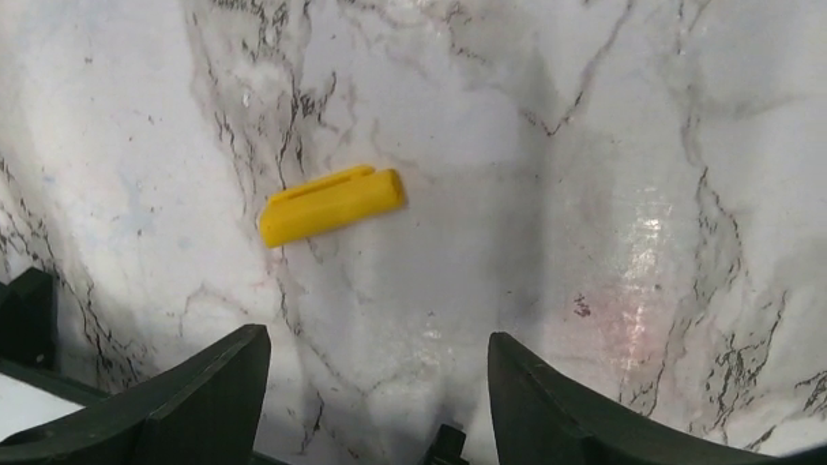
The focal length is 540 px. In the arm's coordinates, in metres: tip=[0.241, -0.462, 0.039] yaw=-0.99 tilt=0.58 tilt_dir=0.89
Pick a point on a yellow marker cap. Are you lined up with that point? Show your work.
Yellow marker cap: pixel (341, 198)
Where the gripper would land: (386, 319)
Gap right in the picture ≈ -0.011 m
Gap up in the picture ≈ 0.040 m
Picture right, in the arm's axes = (cos(yaw), sin(yaw)) = (cos(-0.99), sin(-0.99)) = (0.549, -0.836)
Picture up, in the arm's axes = (-sin(yaw), cos(yaw)) = (0.836, 0.549)
Move = gap right * picture right + gap up * picture up = -0.011 * (0.549, -0.836) + 0.040 * (0.836, 0.549) = (0.027, 0.031) m
Goal = tip + move = (0.241, -0.462) + (0.027, 0.031) = (0.268, -0.431) m
Length of the move = sqrt(0.027^2 + 0.031^2) = 0.041 m
Lined up (within 0.02 m)? 0.041 >= 0.02, so no
